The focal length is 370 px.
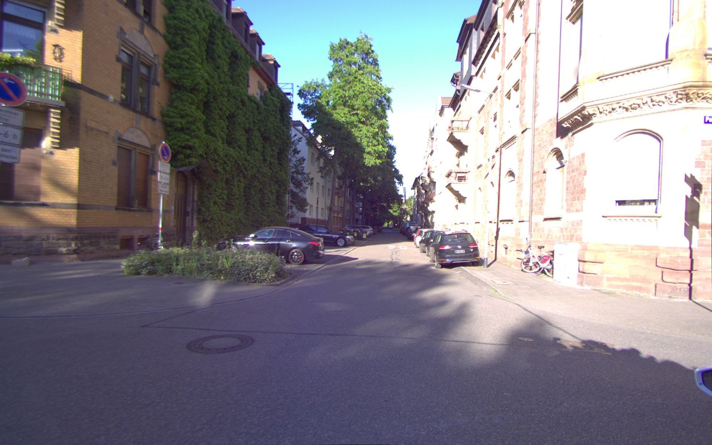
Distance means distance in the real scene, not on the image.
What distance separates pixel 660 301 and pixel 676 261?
4.42 ft

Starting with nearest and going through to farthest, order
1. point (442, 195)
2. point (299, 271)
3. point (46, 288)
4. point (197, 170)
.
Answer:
point (46, 288) → point (299, 271) → point (197, 170) → point (442, 195)

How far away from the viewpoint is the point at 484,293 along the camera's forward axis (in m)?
8.64

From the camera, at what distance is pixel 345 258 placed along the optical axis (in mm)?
15659

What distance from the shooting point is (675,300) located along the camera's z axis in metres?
7.88

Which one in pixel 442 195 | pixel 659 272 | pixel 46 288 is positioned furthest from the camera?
pixel 442 195

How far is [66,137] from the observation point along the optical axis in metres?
10.8

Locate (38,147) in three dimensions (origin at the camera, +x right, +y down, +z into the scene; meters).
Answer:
(-9.16, -2.14, 10.44)

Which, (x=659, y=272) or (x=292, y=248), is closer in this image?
(x=659, y=272)

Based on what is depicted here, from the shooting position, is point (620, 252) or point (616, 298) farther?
point (620, 252)

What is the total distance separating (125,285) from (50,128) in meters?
6.36

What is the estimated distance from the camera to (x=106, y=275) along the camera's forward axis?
27.2 feet

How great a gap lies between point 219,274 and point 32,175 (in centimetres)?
653

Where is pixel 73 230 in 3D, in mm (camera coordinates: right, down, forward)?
(-8632, 166, 11055)

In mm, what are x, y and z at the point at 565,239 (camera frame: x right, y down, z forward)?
(5830, 386, 10283)

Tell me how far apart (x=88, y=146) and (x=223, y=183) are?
945 centimetres

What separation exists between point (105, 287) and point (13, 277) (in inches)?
83.7

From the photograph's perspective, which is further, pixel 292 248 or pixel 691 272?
pixel 292 248

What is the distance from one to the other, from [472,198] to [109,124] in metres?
19.7

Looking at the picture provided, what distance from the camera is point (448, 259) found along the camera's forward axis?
16.1m

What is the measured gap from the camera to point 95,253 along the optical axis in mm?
11322

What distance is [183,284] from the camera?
7.98 metres

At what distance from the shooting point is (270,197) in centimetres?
2771
